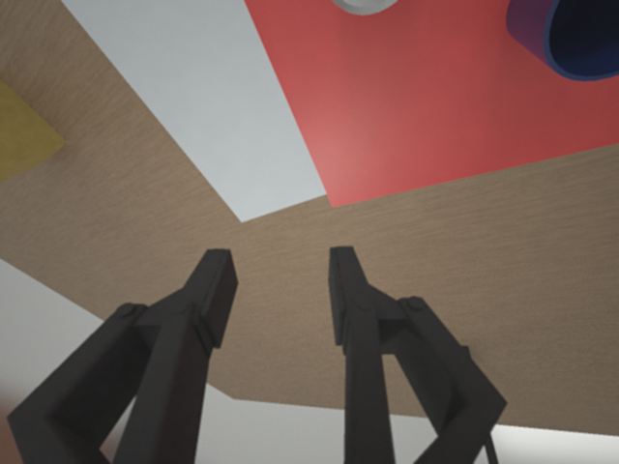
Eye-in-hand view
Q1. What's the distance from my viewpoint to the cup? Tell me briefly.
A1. Its depth is about 0.216 metres.

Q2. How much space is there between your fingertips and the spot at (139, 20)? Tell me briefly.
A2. It's 0.384 metres.

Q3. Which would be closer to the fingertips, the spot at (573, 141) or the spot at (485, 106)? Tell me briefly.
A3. Nearer: the spot at (485, 106)

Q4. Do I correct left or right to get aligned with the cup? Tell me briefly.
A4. Right, that's it.

